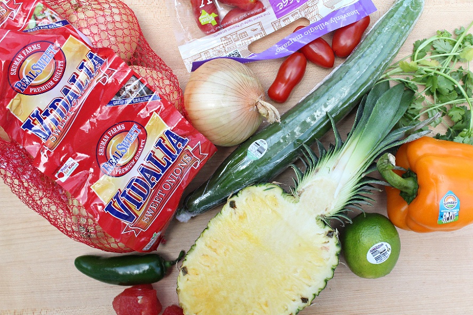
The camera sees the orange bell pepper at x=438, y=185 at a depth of 339 mm.
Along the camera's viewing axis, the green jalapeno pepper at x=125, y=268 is 390 mm out.
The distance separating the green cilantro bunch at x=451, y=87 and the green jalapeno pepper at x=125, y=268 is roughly 373 mm.
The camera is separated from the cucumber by 370 mm.
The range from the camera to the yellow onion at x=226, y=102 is 349 mm.
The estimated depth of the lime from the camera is 349 mm.
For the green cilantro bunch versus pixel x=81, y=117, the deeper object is the green cilantro bunch.
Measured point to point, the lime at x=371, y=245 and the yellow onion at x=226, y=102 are 185 mm apart.
